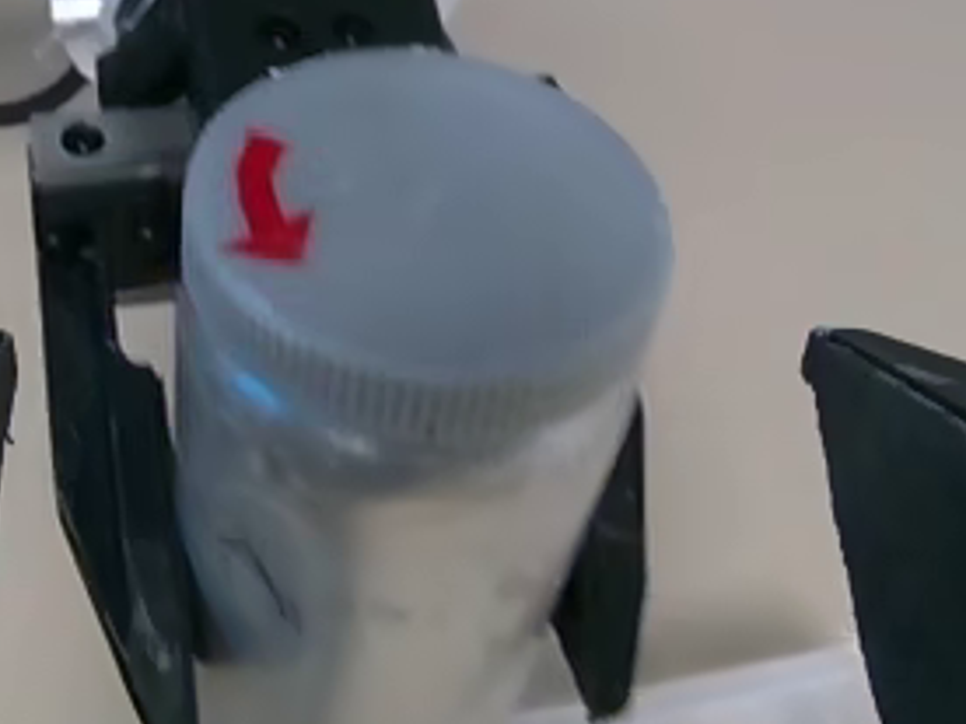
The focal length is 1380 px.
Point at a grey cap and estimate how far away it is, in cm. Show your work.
Pixel: (428, 246)
Edges: (184, 212), (666, 284)
Span in the image = sqrt((666 - 184)^2 + (284 - 212)^2) = 487 px
Actual span ≈ 4.9 cm
Distance from the camera = focal length * actual span / span in the image = 1380 * 4.9 / 487 = 13.9 cm
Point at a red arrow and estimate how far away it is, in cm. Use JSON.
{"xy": [271, 232], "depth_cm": 13.8}
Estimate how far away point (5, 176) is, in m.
0.455
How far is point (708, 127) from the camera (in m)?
0.491
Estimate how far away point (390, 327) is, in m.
0.129
